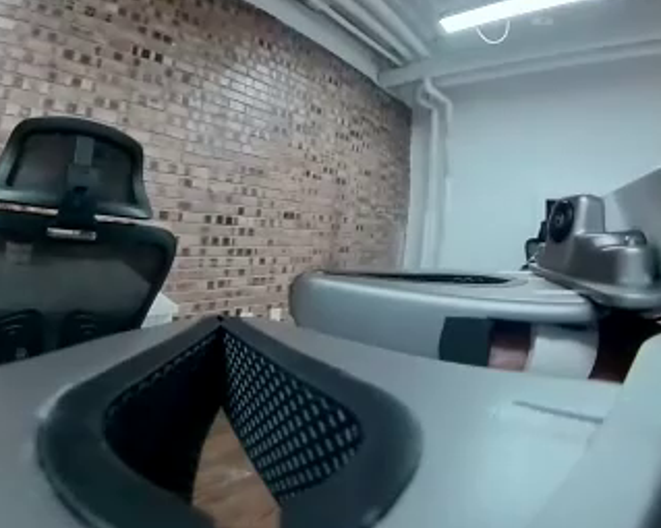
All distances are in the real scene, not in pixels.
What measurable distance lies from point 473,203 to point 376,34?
72.61 inches

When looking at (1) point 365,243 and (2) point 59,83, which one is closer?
(2) point 59,83

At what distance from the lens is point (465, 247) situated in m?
3.21

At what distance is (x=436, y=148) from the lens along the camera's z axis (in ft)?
10.42

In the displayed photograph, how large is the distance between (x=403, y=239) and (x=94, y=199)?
3457 millimetres

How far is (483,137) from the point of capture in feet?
9.84

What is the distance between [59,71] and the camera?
767 millimetres

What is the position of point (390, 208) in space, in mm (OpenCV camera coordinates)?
(626, -553, 3307)

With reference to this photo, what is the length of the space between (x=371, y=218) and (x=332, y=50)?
1.53 metres

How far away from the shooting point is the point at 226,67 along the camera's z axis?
144.4 cm

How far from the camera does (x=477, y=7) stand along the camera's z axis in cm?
161.7

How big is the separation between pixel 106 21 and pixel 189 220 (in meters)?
1.08

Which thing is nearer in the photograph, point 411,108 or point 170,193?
point 170,193

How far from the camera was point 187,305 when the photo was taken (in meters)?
1.56

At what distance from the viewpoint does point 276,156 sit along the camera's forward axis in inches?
74.23

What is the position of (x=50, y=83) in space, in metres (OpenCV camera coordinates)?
(-1.087, -0.676, 0.758)

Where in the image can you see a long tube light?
[533, 3]

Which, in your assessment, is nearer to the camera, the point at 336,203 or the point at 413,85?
the point at 336,203
